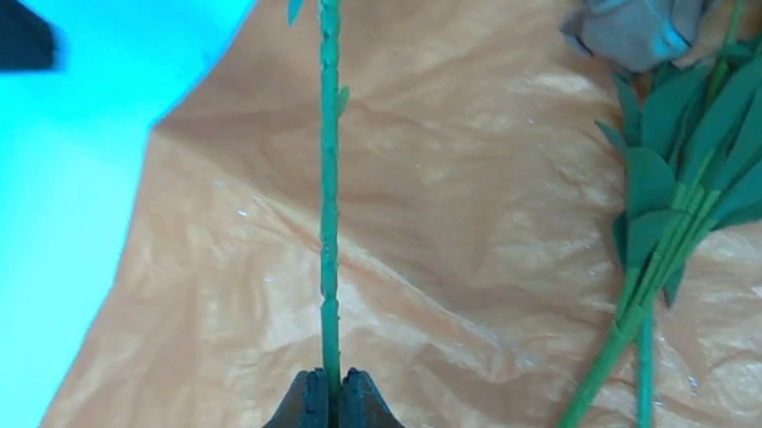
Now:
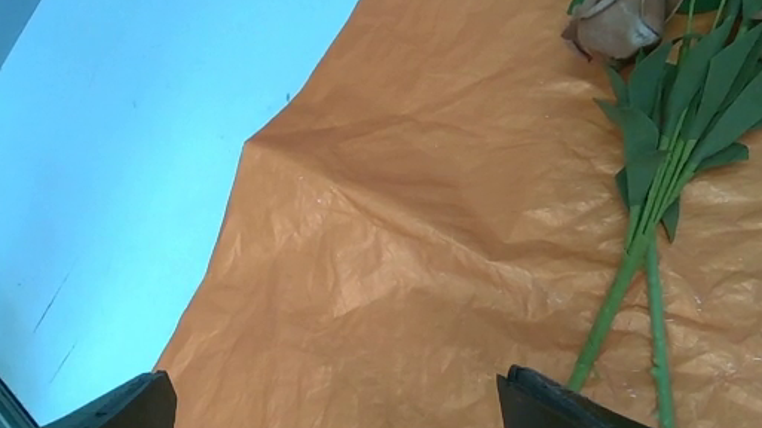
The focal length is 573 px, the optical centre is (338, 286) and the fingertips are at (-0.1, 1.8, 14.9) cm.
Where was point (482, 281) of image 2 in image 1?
[438, 330]
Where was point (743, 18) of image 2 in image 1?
out of view
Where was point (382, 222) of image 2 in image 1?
[319, 247]
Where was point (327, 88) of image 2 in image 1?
[257, 52]
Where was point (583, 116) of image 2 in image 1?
[576, 126]
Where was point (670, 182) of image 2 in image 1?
[681, 242]
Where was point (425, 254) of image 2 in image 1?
[371, 291]
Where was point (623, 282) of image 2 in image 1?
[609, 358]
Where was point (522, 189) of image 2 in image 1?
[493, 217]
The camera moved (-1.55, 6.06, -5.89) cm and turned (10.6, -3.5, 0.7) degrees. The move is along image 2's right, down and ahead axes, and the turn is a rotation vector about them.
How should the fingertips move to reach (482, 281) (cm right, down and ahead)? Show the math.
Match in image 1: (438, 330)
Lens distortion: small
Corrected for the turn = (438, 330) rotated by (-10.6, 3.5, -0.7) degrees = (480, 439)
Shift in y = 439 - 281 = 158 px
Pixels from centre = 439 - 286 = 153 px
Depth = (focal length * move down - pixels from centre * move ahead) / shift = (573 * 6.06 - 153 * (-5.89)) / 158 = (3472.38 - (-901.17)) / 158 = 4373.55 / 158 = 27.7 cm
Right of the camera = (x - centre x) * depth / focal length = (482 - 338) * 27.7 / 573 = 7.0 cm
Down from the camera = (y - centre y) * depth / focal length = (281 - 286) * 27.7 / 573 = -0.2 cm
From the fingertips = (right, down, depth) - fingertips = (7.0, -0.2, 27.7) - (-0.1, 1.8, 14.9) = (7.1, -2.0, 12.8) cm
Would closing now pinch that exact spot? no
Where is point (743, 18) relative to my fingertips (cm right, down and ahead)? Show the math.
Match in image 1: out of view, so can't triangulate
Depth: about 22.8 cm
Right of the camera: about 16.1 cm
Down from the camera: about -10.4 cm
From the fingertips = (right, down, depth) - fingertips = (16.1, -10.4, 22.8) - (-0.1, 1.8, 14.9) = (16.2, -12.2, 7.9) cm
Would closing now pinch that exact spot? no
